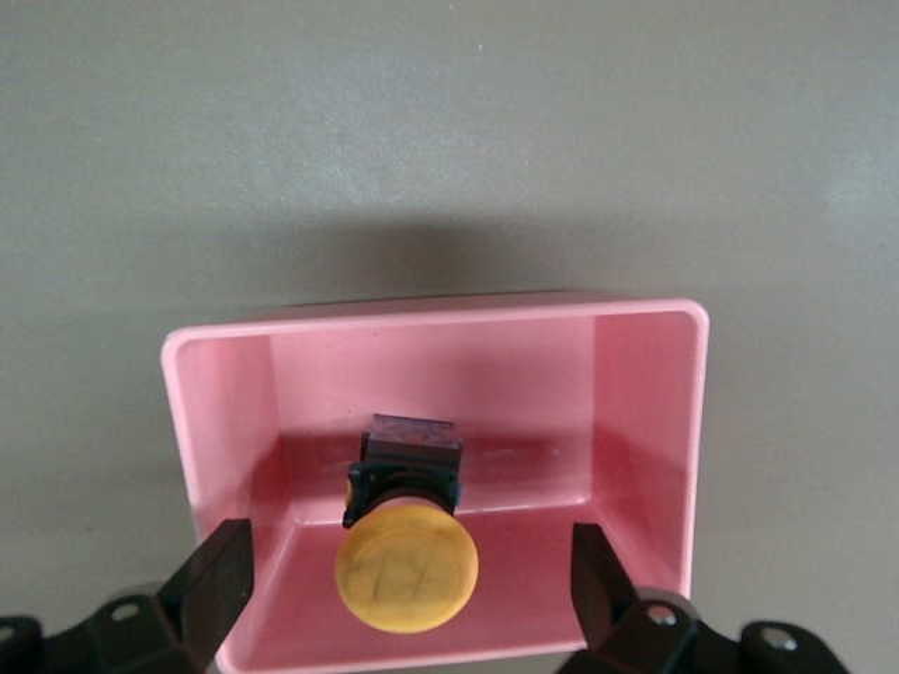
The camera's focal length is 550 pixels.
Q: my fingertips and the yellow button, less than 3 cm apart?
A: yes
